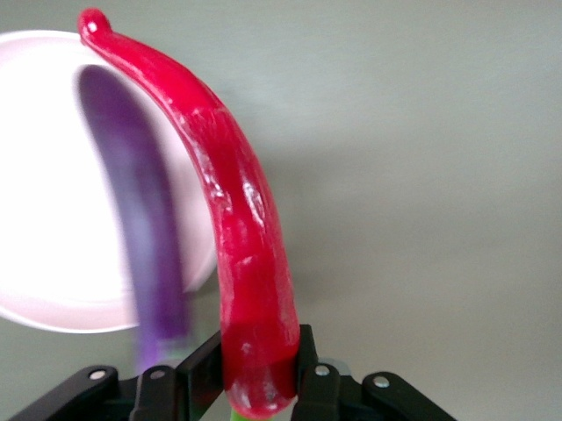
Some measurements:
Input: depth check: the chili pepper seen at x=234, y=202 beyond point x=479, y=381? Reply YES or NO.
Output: NO
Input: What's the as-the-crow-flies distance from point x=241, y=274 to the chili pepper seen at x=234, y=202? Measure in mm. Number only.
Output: 24
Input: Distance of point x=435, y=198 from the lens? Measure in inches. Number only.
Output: 10.7
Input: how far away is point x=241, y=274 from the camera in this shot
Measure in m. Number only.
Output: 0.109
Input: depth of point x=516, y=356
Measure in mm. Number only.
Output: 314
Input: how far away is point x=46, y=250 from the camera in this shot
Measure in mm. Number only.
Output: 245
